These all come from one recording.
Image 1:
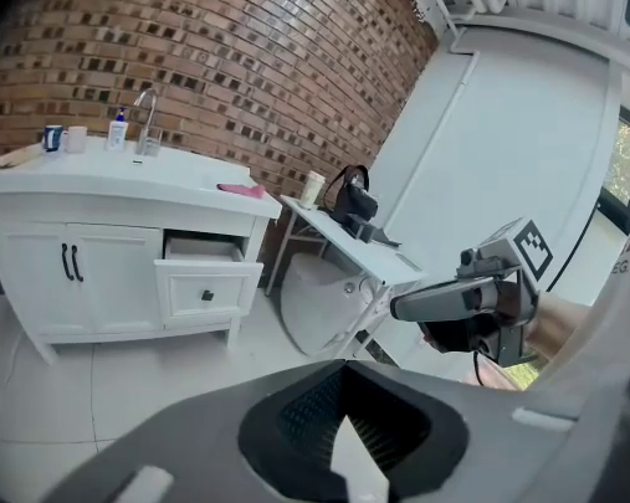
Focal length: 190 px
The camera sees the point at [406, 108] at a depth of 160.5 centimeters.
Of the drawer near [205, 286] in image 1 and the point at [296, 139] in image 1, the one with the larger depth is the point at [296, 139] in image 1.
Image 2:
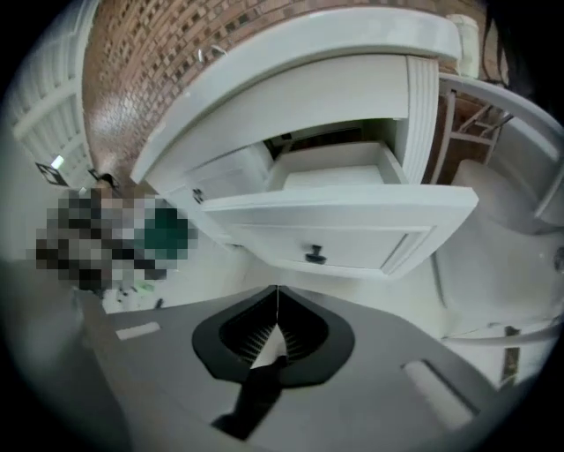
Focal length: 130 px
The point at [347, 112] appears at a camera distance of 16.1 centimeters.
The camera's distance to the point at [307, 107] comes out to 17.5 centimeters.
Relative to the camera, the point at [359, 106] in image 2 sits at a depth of 14.7 centimeters.
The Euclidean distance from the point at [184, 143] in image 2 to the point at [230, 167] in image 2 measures 15.3 centimeters.
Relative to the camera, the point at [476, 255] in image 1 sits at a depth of 18.0 centimeters.
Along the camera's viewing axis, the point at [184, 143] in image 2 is 28.7 centimeters out.
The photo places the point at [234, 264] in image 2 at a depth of 90.2 centimeters.
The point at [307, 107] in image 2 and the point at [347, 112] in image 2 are 6.4 centimeters apart.
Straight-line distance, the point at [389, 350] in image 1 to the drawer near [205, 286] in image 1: 132.2 centimeters.
